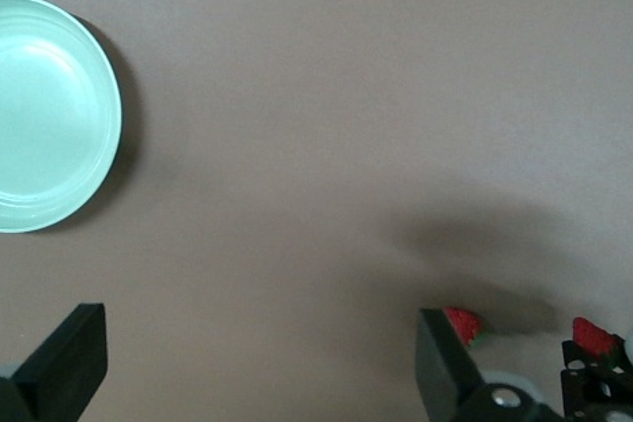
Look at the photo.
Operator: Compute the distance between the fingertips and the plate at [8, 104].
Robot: approx. 38.4 centimeters
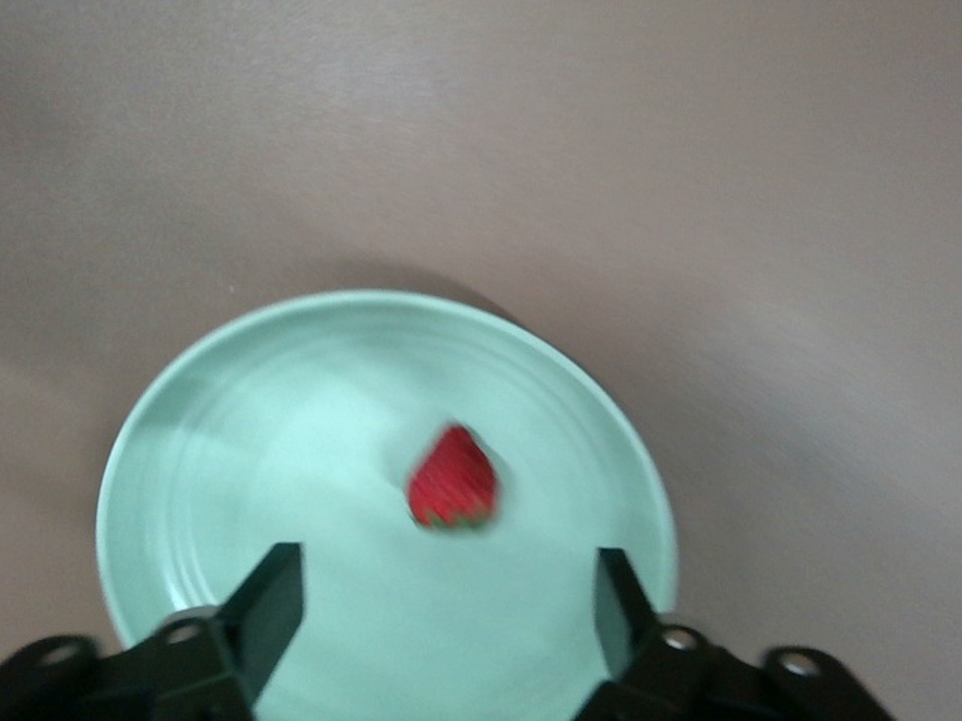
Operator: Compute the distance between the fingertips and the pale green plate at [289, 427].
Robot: approx. 8.4 centimeters
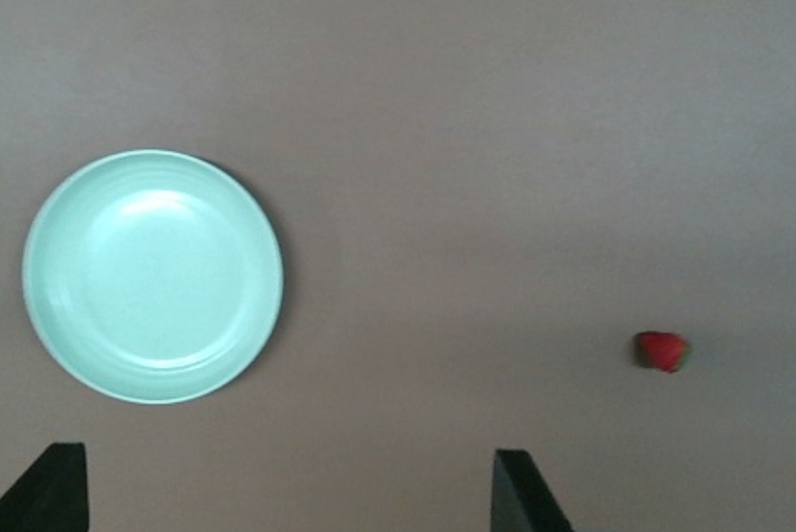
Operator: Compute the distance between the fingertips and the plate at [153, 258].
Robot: approx. 40.9 centimeters
